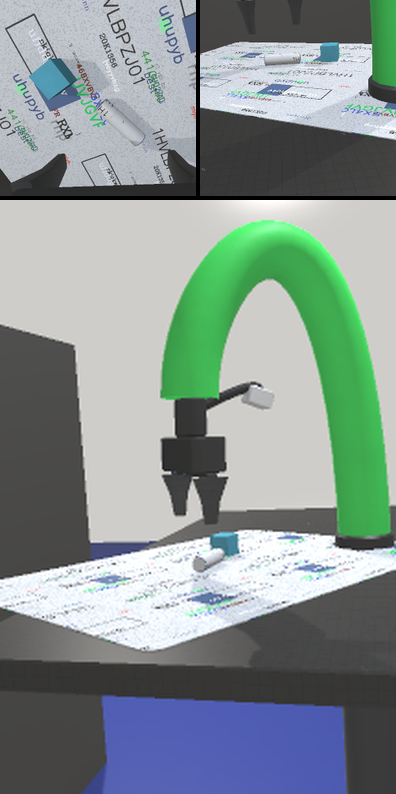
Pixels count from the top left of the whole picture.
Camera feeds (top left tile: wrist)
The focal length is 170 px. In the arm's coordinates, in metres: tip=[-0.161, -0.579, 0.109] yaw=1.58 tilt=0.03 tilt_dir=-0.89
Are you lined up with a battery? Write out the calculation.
Battery: pixel (120, 122)
Going straight down, the gripper lands at: (119, 131)
Offset right in the picture ≈ 0.003 m
Offset up in the picture ≈ 0.020 m
Picture right, in the arm's axes = (cos(yaw), sin(yaw)) = (cos(1.58), sin(1.58)) = (-0.009, 1.000)
Picture up, in the arm's axes = (-sin(yaw), cos(yaw)) = (-1.000, -0.009)
Move = offset right * picture right + offset up * picture up = 0.003 * (-0.009, 1.000) + 0.020 * (-1.000, -0.009) = (-0.020, 0.003) m
Target = tip + move = (-0.161, -0.579) + (-0.020, 0.003) = (-0.181, -0.576) m
Length of the move = sqrt((-0.020)^2 + 0.003^2) = 0.02022 m
Lined up (within 0.02 m)? 0.02022 >= 0.02, so no
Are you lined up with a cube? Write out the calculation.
Cube: pixel (52, 77)
Going straight down, the gripper lands at: (119, 131)
Offset right in the picture ≈ -0.066 m
Offset up in the picture ≈ 0.078 m
Picture right, in the arm's axes = (cos(yaw), sin(yaw)) = (cos(1.58), sin(1.58)) = (-0.009, 1.000)
Picture up, in the arm's axes = (-sin(yaw), cos(yaw)) = (-1.000, -0.009)
Move = offset right * picture right + offset up * picture up = -0.066 * (-0.009, 1.000) + 0.078 * (-1.000, -0.009) = (-0.077, -0.067) m
Target = tip + move = (-0.161, -0.579) + (-0.077, -0.067) = (-0.238, -0.646) m
Length of the move = sqrt((-0.077)^2 + (-0.067)^2) = 0.102 m
Lined up (within 0.02 m)? 0.102 >= 0.02, so no
